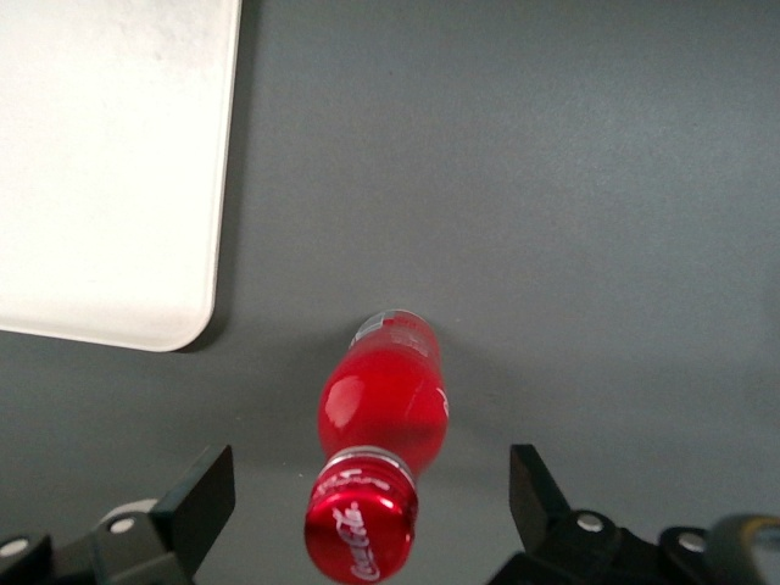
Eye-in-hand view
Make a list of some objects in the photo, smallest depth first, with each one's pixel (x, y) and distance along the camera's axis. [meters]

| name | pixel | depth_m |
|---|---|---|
| red Coca-Cola bottle | [383, 414] | 0.158 |
| white tray | [115, 116] | 0.280 |

